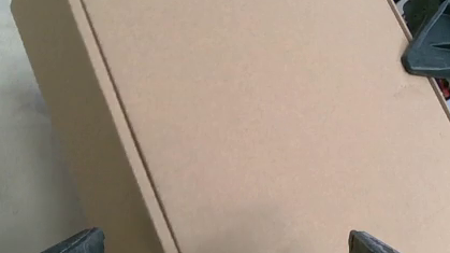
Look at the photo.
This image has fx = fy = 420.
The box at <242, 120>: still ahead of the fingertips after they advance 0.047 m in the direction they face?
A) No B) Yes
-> B) Yes
